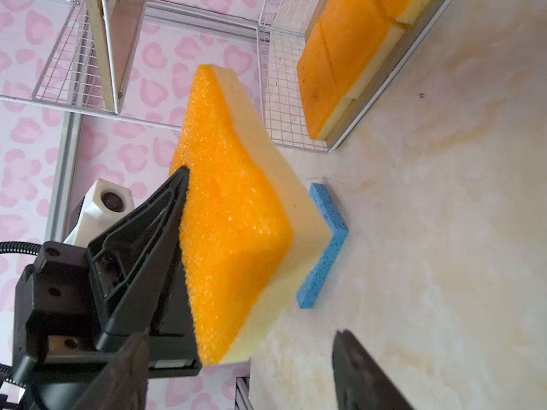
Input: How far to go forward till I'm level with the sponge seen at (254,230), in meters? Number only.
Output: 0.012
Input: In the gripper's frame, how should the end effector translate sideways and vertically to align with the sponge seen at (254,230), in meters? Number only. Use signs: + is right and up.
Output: (0.006, 0.032)
